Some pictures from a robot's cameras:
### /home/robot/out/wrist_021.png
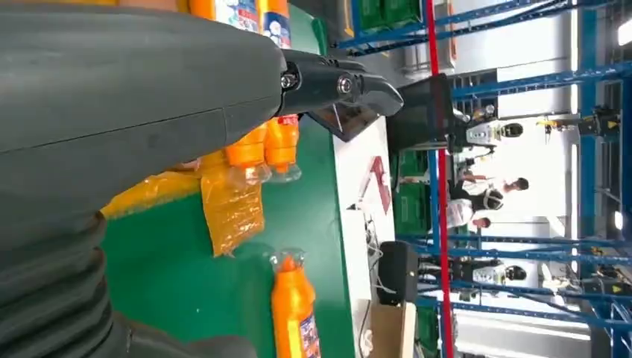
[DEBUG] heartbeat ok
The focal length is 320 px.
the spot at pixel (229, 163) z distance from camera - 17.5 inches
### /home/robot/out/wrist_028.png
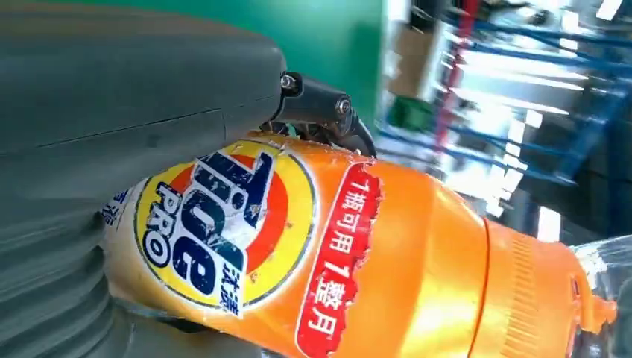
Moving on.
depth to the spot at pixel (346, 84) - 29.9 inches
